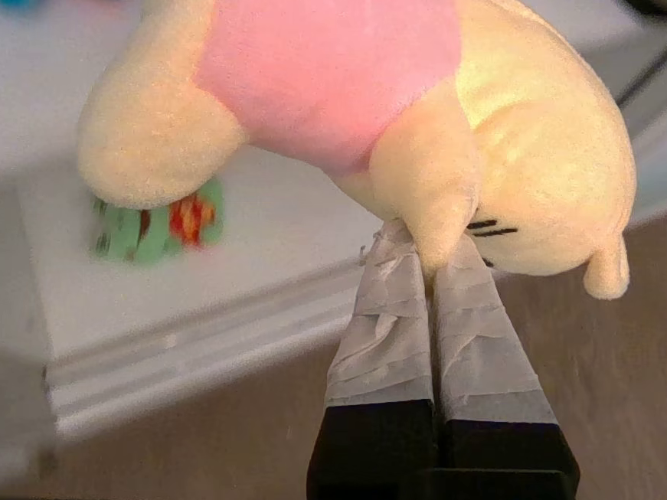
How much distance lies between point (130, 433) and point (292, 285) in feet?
1.010

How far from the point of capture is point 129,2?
0.368 m

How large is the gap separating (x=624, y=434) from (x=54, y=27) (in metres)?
0.949

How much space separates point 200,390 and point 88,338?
0.168 meters

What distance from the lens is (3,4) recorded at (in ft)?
1.160

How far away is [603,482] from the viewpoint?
30.55 inches

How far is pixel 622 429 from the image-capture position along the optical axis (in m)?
0.813

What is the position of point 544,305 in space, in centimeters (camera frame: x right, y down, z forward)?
(38.8, 10.2, 88.3)

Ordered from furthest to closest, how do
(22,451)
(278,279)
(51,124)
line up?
(278,279) > (22,451) > (51,124)

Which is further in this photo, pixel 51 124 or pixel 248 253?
pixel 248 253

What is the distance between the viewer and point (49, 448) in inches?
25.69

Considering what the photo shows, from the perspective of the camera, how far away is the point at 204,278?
756 mm

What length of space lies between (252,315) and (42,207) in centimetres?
34.0

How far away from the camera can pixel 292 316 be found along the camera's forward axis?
0.757 meters

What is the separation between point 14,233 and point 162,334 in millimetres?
230

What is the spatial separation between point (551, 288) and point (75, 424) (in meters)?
0.788

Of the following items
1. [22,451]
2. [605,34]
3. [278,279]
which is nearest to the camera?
[605,34]

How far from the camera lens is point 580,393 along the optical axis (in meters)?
0.829

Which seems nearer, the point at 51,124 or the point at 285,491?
the point at 51,124

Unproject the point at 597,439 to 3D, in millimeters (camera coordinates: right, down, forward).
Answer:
(448, 321, 802)

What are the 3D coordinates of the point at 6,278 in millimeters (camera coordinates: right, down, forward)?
(-394, 34, 630)

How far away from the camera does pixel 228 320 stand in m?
0.742

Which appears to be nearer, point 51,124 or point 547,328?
point 51,124
